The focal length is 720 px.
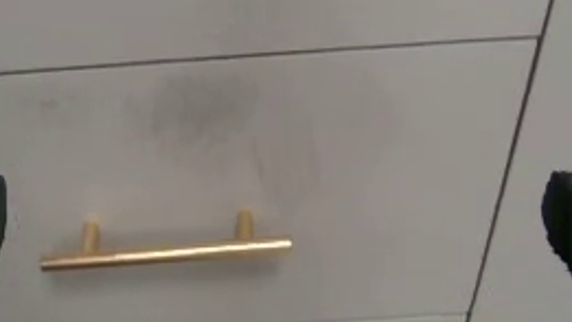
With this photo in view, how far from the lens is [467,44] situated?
370 millimetres

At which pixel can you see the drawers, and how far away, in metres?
(185,143), 0.387 metres

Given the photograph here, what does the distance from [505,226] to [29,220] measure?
0.972 feet

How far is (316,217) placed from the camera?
1.447 ft

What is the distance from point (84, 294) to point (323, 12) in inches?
9.75

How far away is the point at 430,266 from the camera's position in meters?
0.49

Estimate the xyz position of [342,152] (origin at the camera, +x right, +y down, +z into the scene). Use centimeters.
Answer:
(3.1, -0.4, 40.8)

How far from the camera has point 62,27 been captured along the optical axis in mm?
331

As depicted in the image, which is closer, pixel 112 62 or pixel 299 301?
pixel 112 62

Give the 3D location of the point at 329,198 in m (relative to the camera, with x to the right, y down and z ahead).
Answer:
(0.025, 0.023, 0.431)

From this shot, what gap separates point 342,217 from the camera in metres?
0.44

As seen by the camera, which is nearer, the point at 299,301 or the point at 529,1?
the point at 529,1

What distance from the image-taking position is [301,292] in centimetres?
48.8

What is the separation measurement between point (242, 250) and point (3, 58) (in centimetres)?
17.2

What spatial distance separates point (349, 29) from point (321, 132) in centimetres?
6.4

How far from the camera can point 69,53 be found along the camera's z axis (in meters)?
0.34

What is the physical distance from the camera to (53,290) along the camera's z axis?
454 mm

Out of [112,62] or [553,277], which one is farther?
[553,277]
